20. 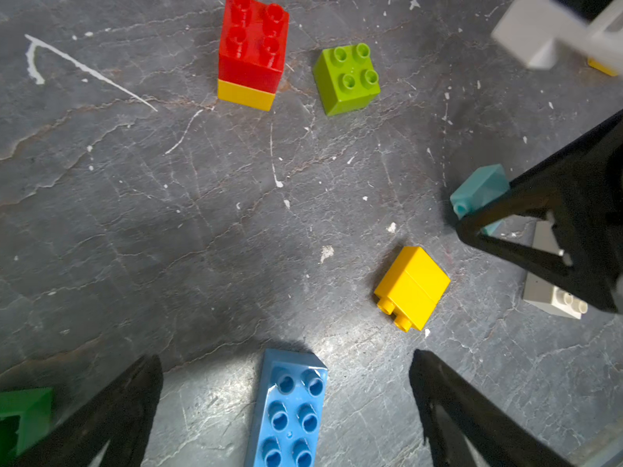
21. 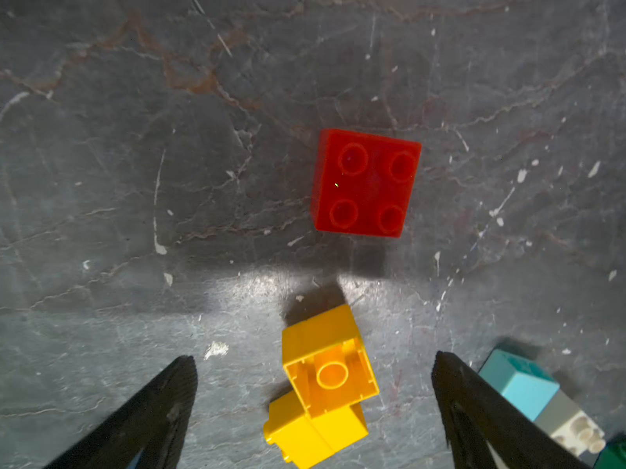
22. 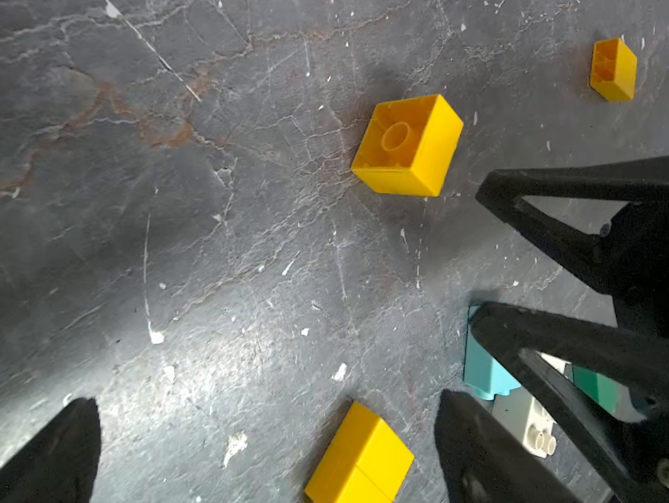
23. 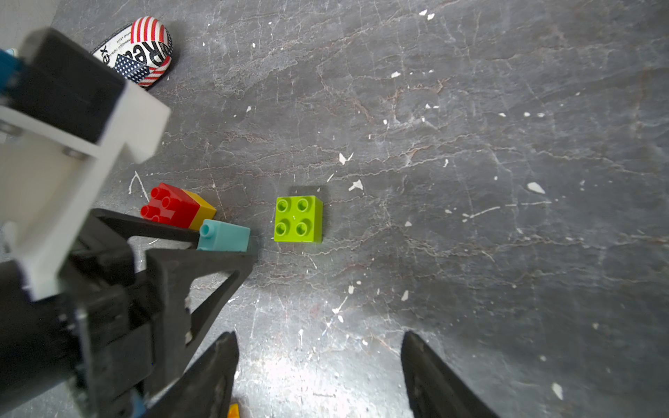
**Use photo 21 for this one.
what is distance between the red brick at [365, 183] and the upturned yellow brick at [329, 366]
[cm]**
7.2

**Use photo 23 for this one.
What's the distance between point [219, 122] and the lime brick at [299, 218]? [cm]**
14.2

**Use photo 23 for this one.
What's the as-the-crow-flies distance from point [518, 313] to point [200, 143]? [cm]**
28.7

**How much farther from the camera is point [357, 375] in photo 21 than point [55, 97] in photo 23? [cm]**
3.5

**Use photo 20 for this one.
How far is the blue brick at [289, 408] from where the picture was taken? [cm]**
13.4

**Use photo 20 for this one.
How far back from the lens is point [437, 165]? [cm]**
20.5

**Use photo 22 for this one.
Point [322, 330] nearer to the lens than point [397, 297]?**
Yes

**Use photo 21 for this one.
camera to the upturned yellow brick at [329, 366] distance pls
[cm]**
11.0

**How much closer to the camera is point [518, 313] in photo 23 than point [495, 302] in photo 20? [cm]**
7.8

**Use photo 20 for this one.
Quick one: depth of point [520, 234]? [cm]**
23.0

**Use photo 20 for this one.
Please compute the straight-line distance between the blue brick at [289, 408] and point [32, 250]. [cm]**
14.5

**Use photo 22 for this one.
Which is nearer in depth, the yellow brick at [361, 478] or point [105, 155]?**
point [105, 155]

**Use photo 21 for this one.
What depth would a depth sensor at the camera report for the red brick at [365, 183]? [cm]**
8.3

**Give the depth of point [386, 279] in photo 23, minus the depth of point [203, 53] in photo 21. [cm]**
7.8

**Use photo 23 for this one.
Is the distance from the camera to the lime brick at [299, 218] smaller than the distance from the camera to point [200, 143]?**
Yes

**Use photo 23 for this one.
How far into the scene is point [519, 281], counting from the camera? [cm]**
13.9

